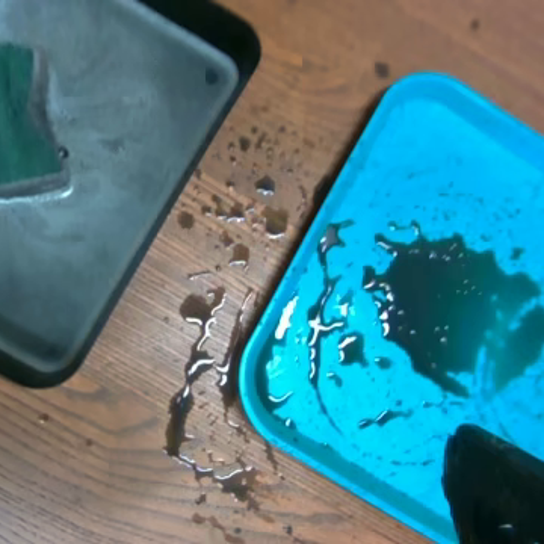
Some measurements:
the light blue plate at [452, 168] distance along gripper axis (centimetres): 30
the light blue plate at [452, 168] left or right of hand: right
